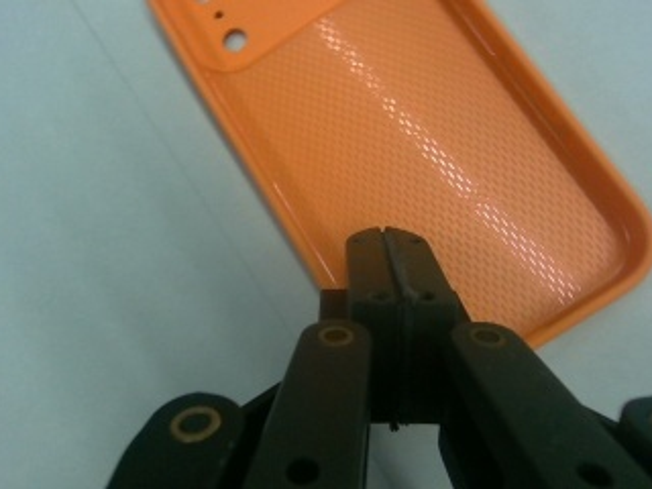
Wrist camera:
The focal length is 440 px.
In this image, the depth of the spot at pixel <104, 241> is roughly 0.135 m.
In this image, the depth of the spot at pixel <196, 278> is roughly 0.128 m.
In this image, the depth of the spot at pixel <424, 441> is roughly 0.111 m.
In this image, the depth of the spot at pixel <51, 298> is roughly 0.136 m.
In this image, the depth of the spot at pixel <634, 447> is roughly 0.051 m.
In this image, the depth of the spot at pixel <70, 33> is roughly 0.149 m.
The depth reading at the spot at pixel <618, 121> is 0.114 m.
